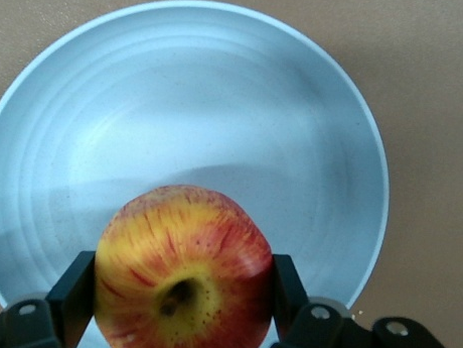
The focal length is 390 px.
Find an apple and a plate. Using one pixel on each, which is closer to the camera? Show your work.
Apple: at (182, 258), depth ≈ 13.6 cm
Plate: at (207, 94), depth ≈ 19.8 cm
Compare the depths: 13.6 < 19.8
Closer to the camera: apple
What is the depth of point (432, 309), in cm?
24.4
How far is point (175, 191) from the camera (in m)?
0.152
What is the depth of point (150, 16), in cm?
17.8
